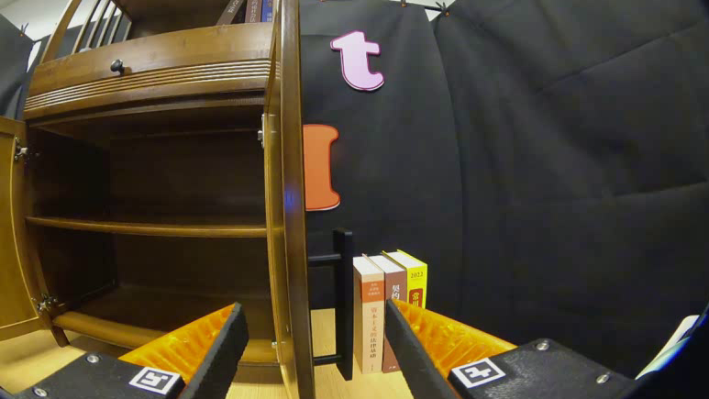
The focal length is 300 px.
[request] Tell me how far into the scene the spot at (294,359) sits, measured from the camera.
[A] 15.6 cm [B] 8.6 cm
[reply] A
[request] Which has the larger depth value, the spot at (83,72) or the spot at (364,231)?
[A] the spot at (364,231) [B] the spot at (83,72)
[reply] A
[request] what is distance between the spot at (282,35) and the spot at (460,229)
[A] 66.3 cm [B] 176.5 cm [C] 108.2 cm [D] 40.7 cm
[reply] C
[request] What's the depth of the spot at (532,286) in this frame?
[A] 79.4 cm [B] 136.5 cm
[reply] A
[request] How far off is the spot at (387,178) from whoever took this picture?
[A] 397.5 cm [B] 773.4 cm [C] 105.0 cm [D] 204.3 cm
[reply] C
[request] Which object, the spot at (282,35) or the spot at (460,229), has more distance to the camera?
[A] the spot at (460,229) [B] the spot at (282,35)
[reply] A
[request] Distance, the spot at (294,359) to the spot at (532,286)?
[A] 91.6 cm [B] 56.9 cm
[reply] A
